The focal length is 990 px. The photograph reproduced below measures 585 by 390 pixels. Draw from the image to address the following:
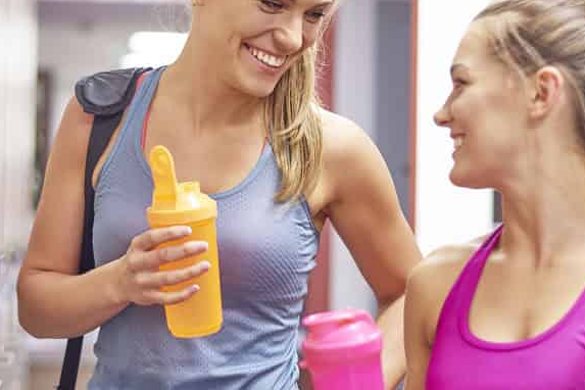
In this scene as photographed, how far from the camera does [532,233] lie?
1.35m

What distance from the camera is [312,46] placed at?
1474mm

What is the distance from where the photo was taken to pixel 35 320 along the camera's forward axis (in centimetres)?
146

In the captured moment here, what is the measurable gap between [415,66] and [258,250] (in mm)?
2408

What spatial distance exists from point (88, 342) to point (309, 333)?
15.4ft

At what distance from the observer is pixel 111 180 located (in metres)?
1.39

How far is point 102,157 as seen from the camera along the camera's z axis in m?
1.42

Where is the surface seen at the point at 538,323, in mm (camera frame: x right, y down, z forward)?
(307, 160, 1255)

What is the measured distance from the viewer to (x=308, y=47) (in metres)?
1.43

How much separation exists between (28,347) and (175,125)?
3.82 meters

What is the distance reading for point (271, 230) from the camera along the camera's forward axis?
4.45 feet

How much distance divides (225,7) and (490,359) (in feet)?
1.94

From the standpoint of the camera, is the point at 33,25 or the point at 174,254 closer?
the point at 174,254

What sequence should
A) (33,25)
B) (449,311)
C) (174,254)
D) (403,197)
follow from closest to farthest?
(174,254) → (449,311) → (33,25) → (403,197)

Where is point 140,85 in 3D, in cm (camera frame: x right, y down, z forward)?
(-23, -16, 148)

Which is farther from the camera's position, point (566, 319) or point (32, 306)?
point (32, 306)

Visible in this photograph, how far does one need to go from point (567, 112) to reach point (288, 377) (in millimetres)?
536

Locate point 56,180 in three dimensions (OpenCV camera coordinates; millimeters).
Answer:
(-346, -22, 1445)

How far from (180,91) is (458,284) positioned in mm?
489

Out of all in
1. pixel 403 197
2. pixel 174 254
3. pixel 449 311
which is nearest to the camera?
pixel 174 254

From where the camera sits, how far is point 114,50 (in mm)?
9039

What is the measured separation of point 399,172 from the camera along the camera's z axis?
532cm

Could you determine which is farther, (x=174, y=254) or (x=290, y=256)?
(x=290, y=256)
